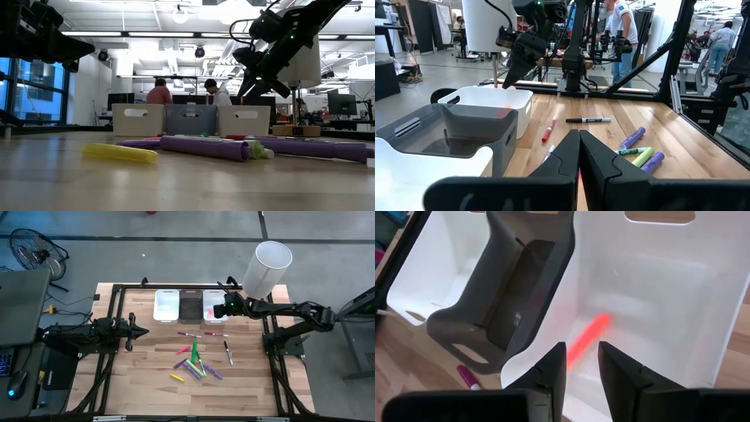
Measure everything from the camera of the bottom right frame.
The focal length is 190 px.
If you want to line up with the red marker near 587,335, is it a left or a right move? The answer is right.
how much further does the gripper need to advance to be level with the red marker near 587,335 About 0.098 m along the axis.
